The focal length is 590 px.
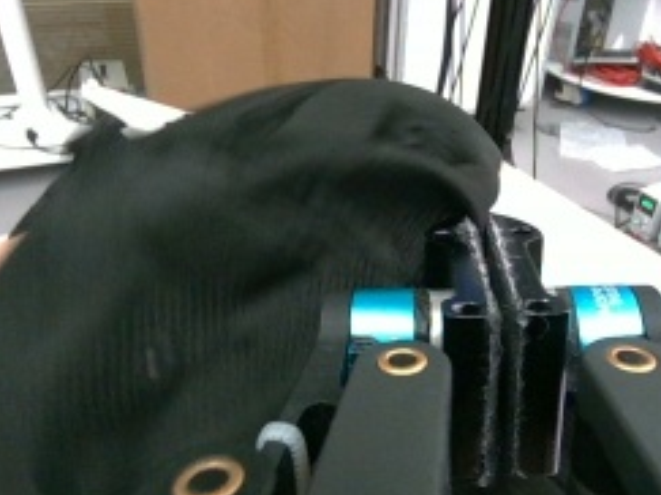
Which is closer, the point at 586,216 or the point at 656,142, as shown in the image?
the point at 586,216

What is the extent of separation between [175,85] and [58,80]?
2.372 feet

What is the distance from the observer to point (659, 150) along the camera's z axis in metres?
2.432

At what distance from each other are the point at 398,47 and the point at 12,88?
59.40 inches

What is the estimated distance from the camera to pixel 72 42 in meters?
2.368

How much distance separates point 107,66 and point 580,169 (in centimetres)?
190.1

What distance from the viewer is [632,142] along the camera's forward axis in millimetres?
2508

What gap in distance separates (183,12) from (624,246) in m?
1.635

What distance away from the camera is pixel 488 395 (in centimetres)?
8.5

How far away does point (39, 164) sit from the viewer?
1.976 metres

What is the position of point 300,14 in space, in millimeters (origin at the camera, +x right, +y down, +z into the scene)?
(-91, -760, 1950)

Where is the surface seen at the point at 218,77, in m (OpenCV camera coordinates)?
(-0.351, -0.551, 1.975)

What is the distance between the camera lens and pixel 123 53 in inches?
96.64

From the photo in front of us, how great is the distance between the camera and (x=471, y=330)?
84 millimetres

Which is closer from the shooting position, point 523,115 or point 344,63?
point 344,63

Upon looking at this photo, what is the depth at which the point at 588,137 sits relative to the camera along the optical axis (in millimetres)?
2545

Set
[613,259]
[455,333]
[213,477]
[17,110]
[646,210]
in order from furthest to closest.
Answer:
1. [17,110]
2. [646,210]
3. [613,259]
4. [455,333]
5. [213,477]
